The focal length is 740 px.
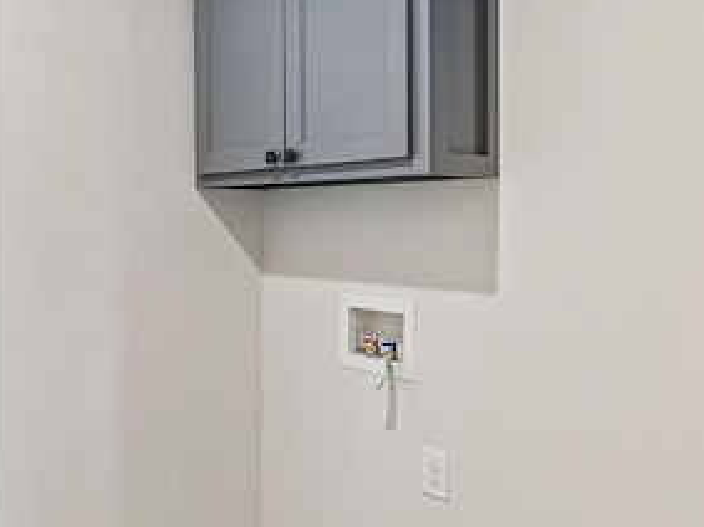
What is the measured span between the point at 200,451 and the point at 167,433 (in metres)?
0.15

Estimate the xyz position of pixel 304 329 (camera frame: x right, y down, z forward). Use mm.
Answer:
(-163, 201, 2314)

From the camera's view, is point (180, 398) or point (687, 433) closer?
point (687, 433)

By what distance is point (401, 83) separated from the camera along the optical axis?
5.37ft

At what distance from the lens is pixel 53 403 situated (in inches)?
73.3

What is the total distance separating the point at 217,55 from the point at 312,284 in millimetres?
743

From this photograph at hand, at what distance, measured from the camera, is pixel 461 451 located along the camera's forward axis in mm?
1982

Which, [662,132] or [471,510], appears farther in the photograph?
[471,510]

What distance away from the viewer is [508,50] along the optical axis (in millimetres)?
1833

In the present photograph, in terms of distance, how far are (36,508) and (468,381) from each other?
1159 millimetres

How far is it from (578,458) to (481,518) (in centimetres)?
31

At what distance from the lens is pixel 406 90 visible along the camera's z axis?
164cm

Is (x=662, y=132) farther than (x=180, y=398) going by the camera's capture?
No

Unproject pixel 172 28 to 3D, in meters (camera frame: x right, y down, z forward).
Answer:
(-0.54, -0.70, 2.10)

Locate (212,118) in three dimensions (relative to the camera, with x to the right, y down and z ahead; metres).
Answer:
(-0.42, -0.43, 2.11)

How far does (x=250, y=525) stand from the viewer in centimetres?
246

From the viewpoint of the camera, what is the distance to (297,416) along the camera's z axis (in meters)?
2.35

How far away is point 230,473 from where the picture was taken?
2.38 metres

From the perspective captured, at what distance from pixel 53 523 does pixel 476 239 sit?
132 cm

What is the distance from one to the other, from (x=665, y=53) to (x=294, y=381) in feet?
4.38

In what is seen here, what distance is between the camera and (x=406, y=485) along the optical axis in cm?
210
